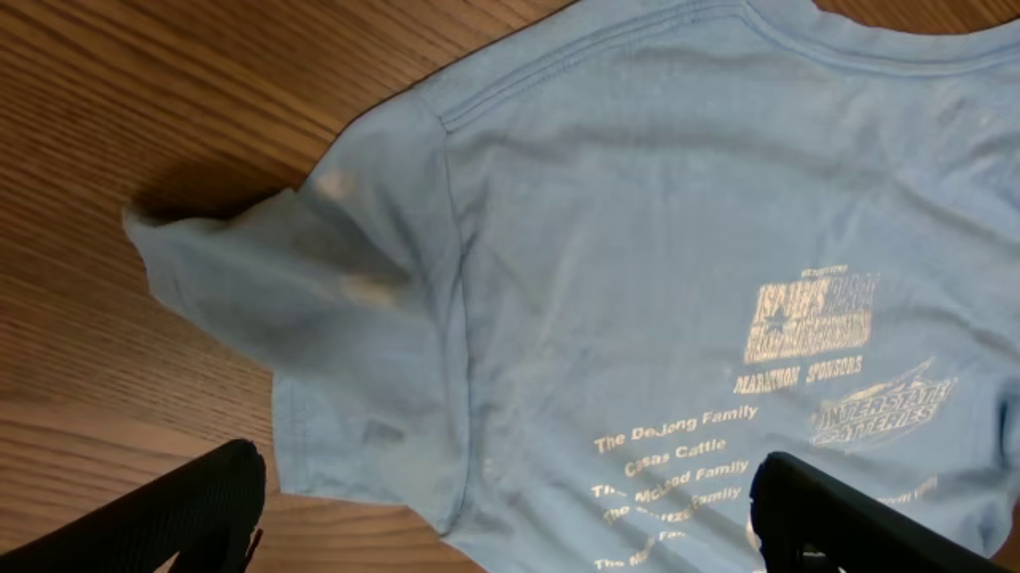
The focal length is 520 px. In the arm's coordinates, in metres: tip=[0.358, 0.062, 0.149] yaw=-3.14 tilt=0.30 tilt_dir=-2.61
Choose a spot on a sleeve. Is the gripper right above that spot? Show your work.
Sleeve: pixel (316, 280)
Going straight down, the gripper lands at: (421, 260)
Gap right in the image: about -0.047 m
Gap up in the image: about -0.007 m
Image right, in the arm's axes = (cos(yaw), sin(yaw)) = (cos(-3.14), sin(-3.14)) = (-1.000, -0.002)
Image up, in the arm's axes = (-sin(yaw), cos(yaw)) = (0.002, -1.000)
Move = gap right * image right + gap up * image up = -0.047 * (-1.000, -0.002) + (-0.007) * (0.002, -1.000) = (0.047, 0.007) m
Goal = tip + move = (0.358, 0.062) + (0.047, 0.007) = (0.405, 0.069) m
Length of the move = sqrt(0.047^2 + 0.007^2) = 0.048 m
Lined up (within 0.02 m)? 0.048 >= 0.02, so no
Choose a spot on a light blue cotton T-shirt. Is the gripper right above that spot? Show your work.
Light blue cotton T-shirt: pixel (635, 265)
Going straight down, the gripper lands at: (421, 260)
Gap right in the image: about 0.110 m
Gap up in the image: about -0.008 m
Image right, in the arm's axes = (cos(yaw), sin(yaw)) = (cos(-3.14), sin(-3.14)) = (-1.000, -0.002)
Image up, in the arm's axes = (-sin(yaw), cos(yaw)) = (0.002, -1.000)
Move = gap right * image right + gap up * image up = 0.110 * (-1.000, -0.002) + (-0.008) * (0.002, -1.000) = (-0.110, 0.008) m
Goal = tip + move = (0.358, 0.062) + (-0.110, 0.008) = (0.248, 0.070) m
Length of the move = sqrt((-0.110)^2 + 0.008^2) = 0.110 m
Lined up (within 0.02 m)? 0.110 >= 0.02, so no
